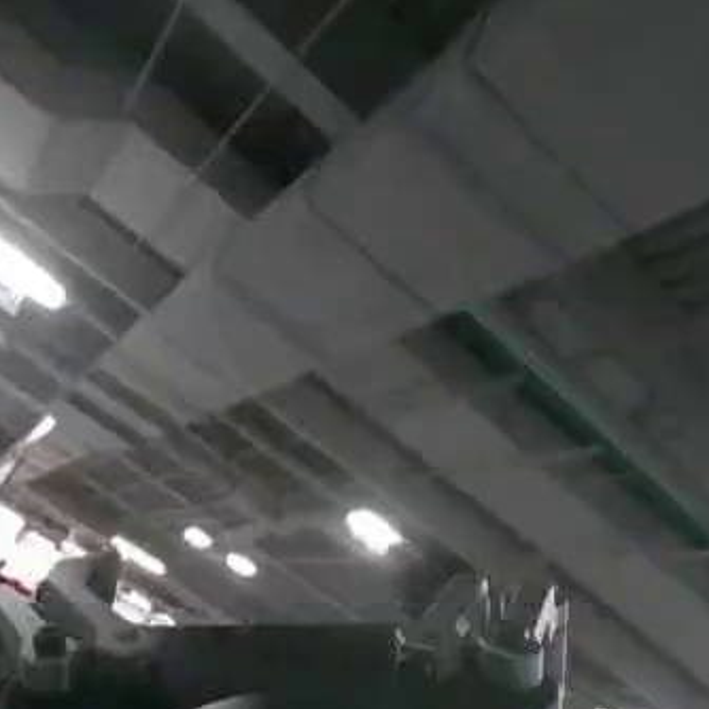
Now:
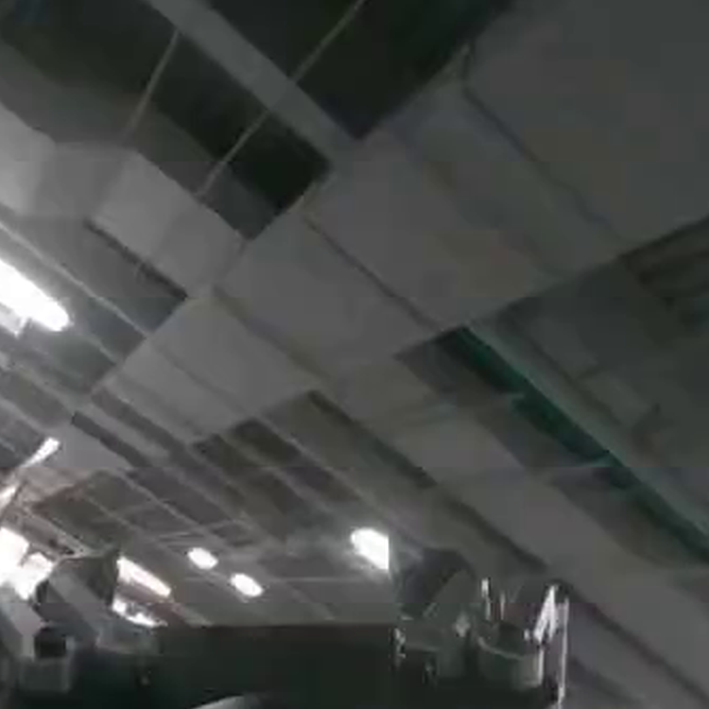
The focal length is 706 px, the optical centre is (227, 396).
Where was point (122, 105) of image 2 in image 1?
[122, 80]
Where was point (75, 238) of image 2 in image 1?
[73, 215]
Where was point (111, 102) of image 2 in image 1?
[111, 77]
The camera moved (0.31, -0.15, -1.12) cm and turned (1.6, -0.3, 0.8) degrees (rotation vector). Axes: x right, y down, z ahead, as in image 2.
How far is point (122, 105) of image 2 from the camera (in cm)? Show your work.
Same point in image 1: (122, 80)
Lens distortion: small
With the camera's turn undone = (122, 80) rotated by (-1.6, 0.3, -0.8) degrees = (123, 105)
Shift in x = 123 - 122 = 1 px, too small to triangulate
Estimated depth ≈ 467.0 cm
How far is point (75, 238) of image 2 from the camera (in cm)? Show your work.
Same point in image 1: (73, 215)
Lens distortion: small
With the camera's turn undone = (73, 215) rotated by (-1.6, 0.3, -0.8) degrees = (76, 238)
Shift in x = 76 - 75 = 1 px, too small to triangulate
Estimated depth ≈ 580.3 cm
